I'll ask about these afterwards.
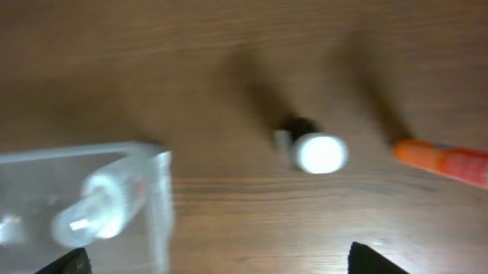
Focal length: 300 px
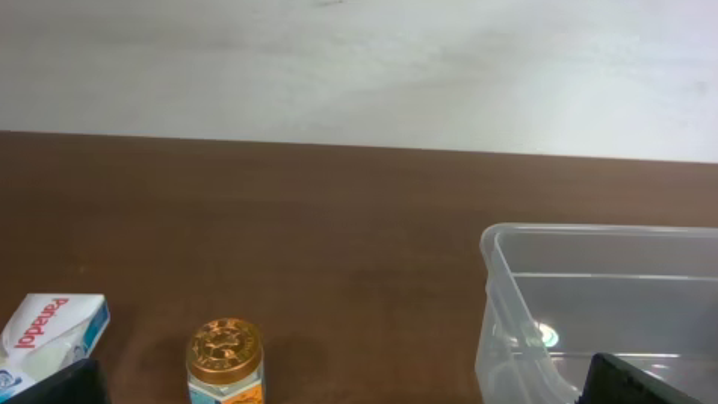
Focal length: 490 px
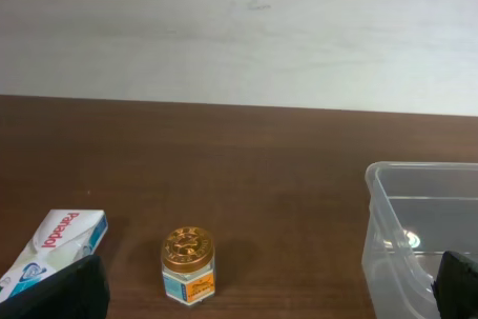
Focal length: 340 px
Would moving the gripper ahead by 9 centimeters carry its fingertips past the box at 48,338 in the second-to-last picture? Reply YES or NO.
NO
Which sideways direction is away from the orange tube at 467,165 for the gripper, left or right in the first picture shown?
Left
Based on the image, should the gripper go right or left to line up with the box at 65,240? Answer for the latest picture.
Left
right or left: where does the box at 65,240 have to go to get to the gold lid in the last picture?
Right
